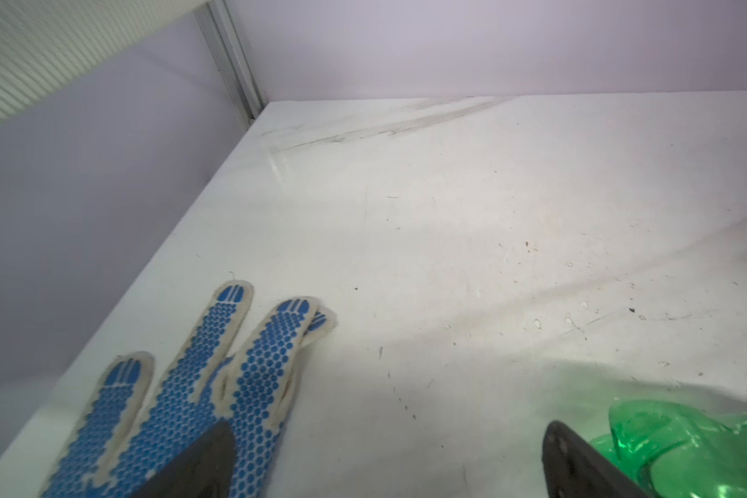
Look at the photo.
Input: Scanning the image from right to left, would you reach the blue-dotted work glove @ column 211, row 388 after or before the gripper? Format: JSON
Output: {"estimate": "after"}
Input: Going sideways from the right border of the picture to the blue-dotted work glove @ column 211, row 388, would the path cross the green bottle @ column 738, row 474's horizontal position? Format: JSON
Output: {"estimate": "yes"}
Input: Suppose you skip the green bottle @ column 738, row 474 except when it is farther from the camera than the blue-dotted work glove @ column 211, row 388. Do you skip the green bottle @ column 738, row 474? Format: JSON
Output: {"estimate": "yes"}
